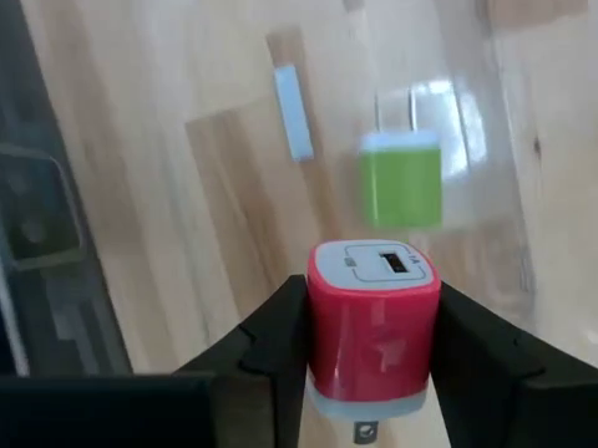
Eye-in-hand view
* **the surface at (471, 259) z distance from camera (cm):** 16.8
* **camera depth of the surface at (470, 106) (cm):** 16.4
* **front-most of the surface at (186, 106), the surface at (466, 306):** surface at (466, 306)
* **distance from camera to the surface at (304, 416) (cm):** 17.9
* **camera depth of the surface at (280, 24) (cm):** 17.0
